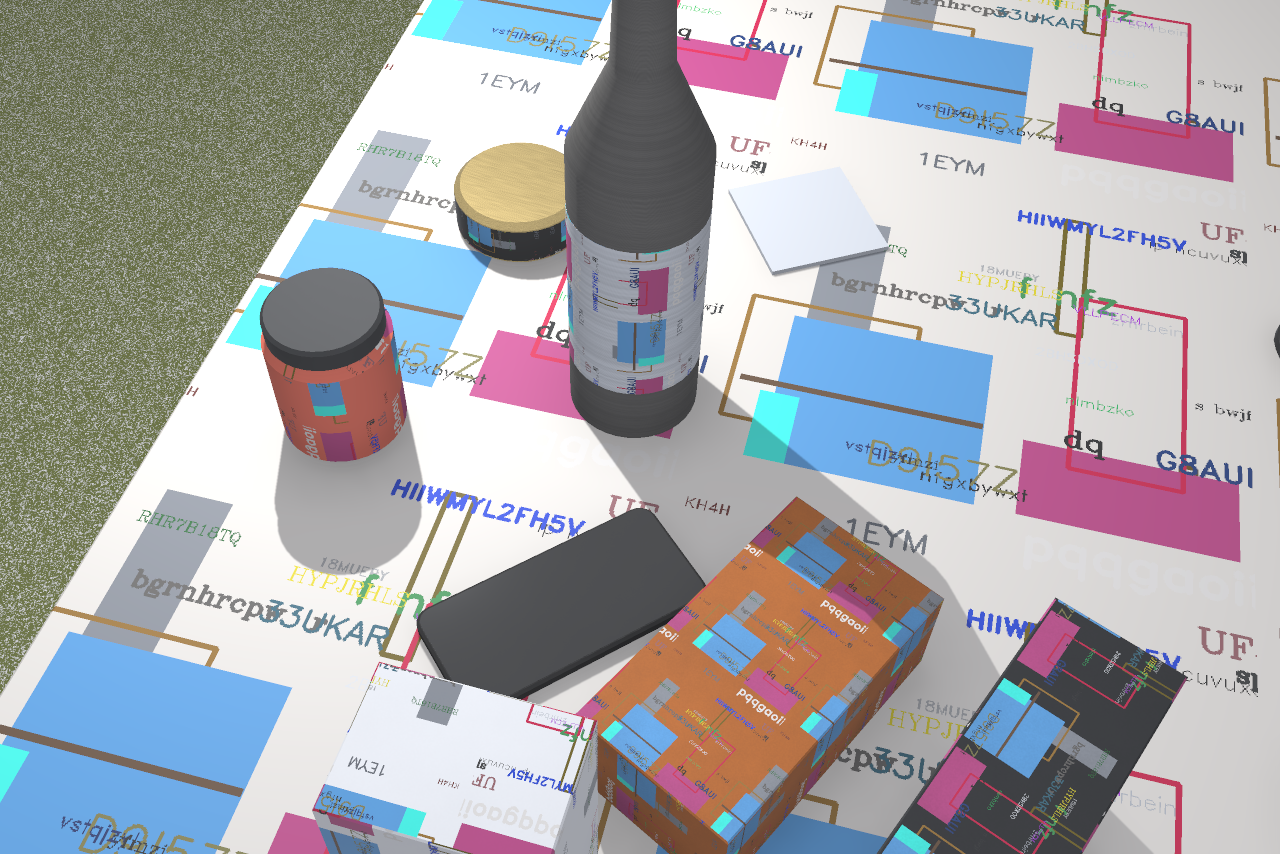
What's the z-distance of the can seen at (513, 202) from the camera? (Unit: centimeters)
87.8 centimetres
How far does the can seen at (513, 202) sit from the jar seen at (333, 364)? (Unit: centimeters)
20.6 centimetres
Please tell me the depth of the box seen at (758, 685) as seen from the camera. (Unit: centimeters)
63.7 centimetres
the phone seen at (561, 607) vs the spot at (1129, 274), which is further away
the spot at (1129, 274)
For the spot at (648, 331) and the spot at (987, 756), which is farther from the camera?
the spot at (648, 331)
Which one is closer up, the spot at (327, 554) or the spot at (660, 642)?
the spot at (660, 642)
